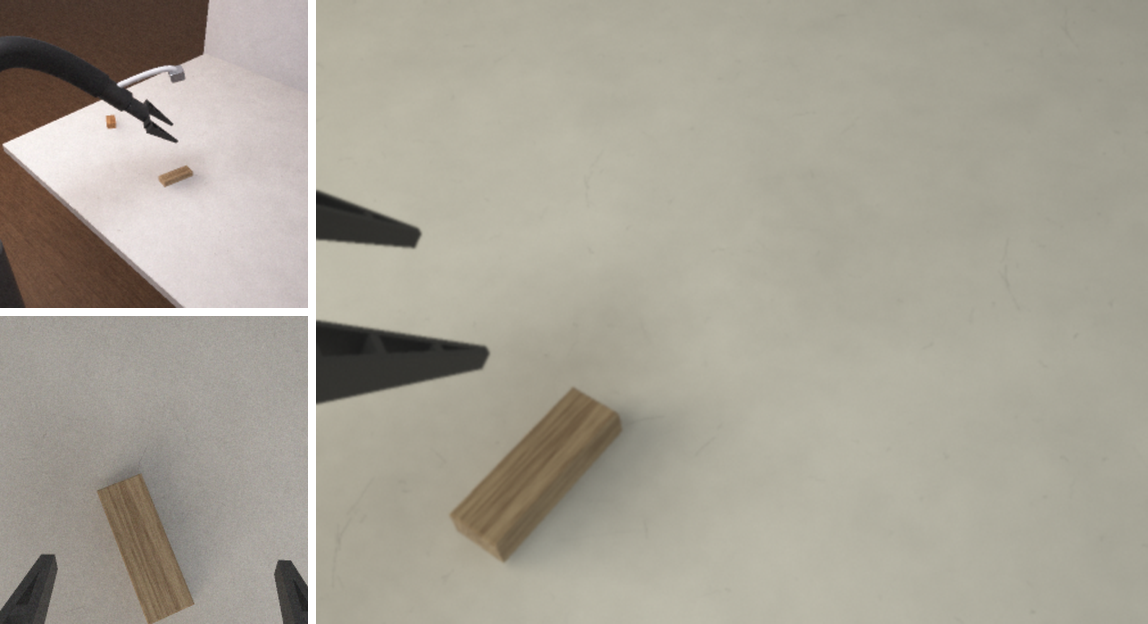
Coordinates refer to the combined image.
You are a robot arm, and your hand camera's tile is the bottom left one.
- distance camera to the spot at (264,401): 13.6in
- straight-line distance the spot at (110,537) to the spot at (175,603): 2.7in
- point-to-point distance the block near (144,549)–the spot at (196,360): 6.3in
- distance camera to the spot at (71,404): 13.5in
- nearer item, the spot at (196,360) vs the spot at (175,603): the spot at (175,603)
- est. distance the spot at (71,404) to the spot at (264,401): 6.1in
